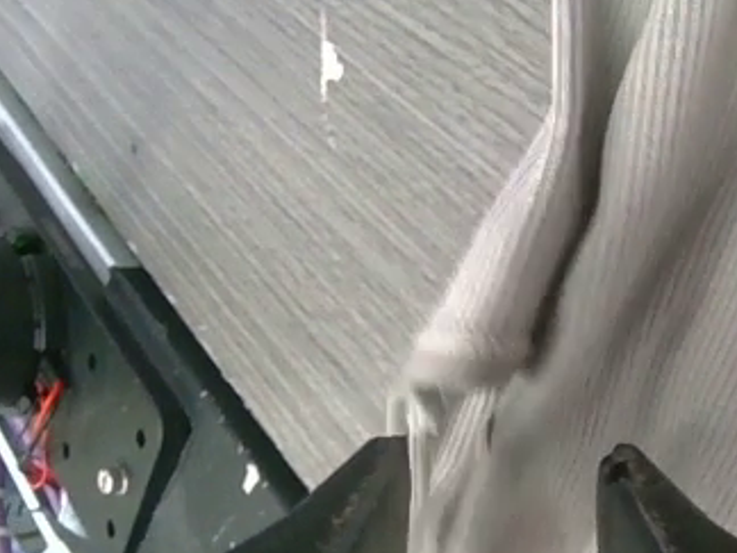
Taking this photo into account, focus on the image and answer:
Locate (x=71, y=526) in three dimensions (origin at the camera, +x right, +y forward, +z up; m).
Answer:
(-0.107, 0.373, -0.092)

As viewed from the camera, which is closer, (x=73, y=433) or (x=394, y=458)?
(x=394, y=458)

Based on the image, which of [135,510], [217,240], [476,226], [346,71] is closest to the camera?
[476,226]

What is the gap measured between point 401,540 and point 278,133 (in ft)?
0.531

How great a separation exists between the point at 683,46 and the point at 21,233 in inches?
11.09

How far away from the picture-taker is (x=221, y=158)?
0.303 metres

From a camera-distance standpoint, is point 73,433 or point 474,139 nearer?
point 474,139

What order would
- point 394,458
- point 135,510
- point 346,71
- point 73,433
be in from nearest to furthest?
point 394,458
point 346,71
point 135,510
point 73,433

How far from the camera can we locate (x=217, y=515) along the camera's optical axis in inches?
12.06

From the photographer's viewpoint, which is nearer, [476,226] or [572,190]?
[572,190]

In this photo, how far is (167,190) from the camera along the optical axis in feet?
1.079

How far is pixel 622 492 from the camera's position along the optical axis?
0.115 m

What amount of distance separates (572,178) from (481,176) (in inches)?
1.87

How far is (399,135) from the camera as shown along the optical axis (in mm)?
241

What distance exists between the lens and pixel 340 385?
259mm

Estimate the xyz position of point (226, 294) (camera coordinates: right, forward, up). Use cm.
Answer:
(-4.1, 30.2, -0.6)

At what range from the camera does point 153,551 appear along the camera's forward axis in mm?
331

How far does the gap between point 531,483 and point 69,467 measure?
0.227 m

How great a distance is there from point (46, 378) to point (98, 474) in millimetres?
43

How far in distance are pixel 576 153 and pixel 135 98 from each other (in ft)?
0.681

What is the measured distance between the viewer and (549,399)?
0.181m

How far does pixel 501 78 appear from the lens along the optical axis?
21.5cm

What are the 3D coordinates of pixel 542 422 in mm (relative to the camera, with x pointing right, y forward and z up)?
(33, 182, -28)
